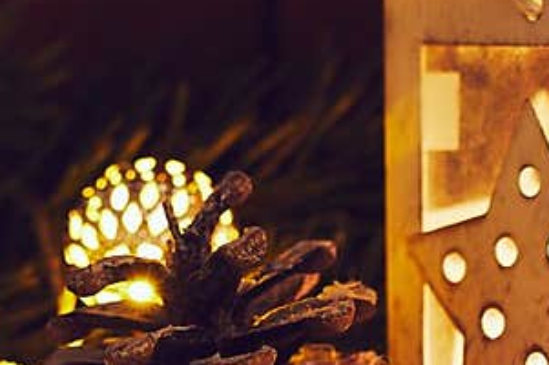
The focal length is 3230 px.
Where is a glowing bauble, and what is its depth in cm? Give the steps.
Position in the image: (134, 221)
Edges: (61, 298), (208, 174)
Apparent size = sqrt((208 - 61)^2 + (298 - 174)^2) = 192 px
True size ≈ 3.5 cm
Distance = focal length * true size / apparent size = 3230 * 3.5 / 192 = 58.9 cm
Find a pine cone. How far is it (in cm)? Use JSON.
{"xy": [203, 354], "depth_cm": 55.2}
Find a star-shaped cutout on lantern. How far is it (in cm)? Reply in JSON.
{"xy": [537, 298], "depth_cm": 55.1}
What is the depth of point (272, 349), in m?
0.55
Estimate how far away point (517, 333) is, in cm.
55.3
